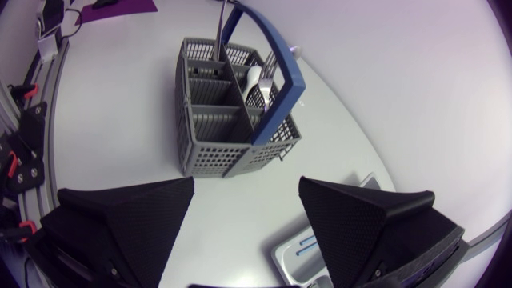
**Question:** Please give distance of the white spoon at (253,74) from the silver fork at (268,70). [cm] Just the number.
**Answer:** 7.0

